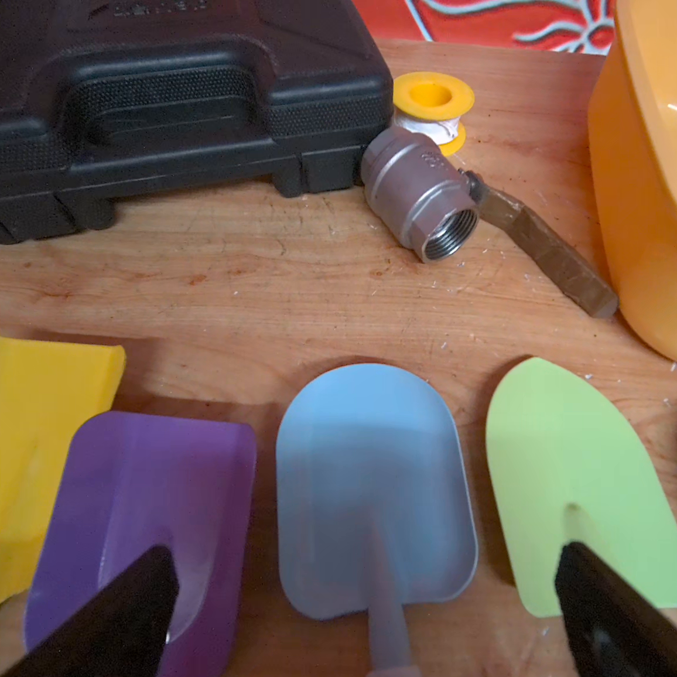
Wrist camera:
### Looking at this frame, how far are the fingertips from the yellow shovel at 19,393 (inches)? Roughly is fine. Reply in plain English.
Something like 6 inches.

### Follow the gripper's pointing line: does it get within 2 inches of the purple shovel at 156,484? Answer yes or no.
no

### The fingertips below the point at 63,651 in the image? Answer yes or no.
No.

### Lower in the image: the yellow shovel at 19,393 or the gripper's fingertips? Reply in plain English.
The gripper's fingertips are lower in the image.

